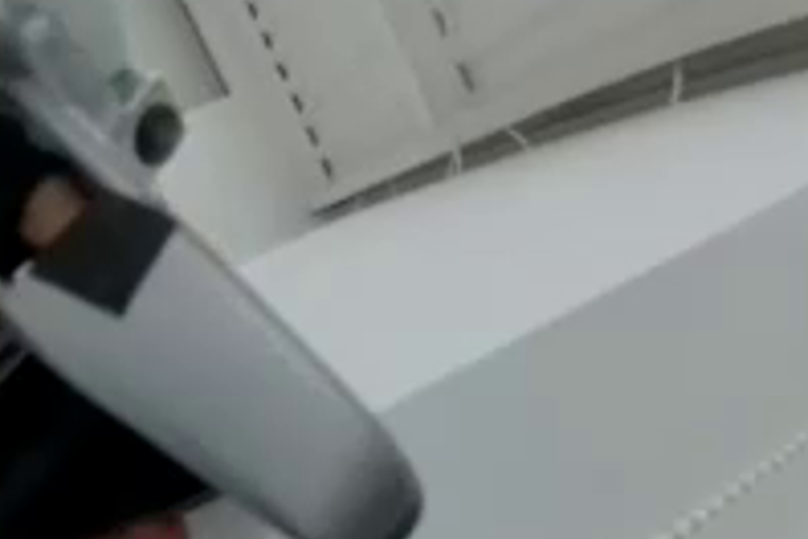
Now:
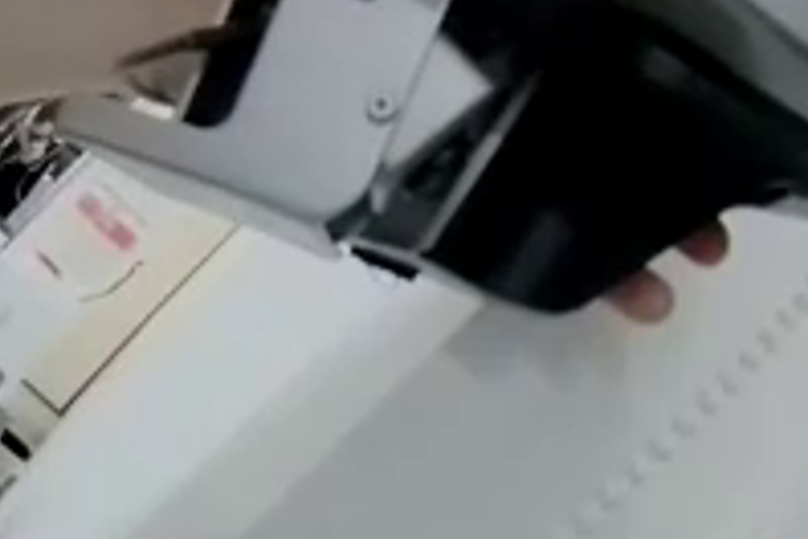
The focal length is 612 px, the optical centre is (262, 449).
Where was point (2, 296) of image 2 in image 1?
out of view
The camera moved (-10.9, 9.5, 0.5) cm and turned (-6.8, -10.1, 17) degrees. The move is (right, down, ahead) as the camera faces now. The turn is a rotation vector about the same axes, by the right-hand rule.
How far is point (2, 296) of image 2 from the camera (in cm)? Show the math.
In image 1: out of view, so can't triangulate
Estimated depth ~ 152.3 cm
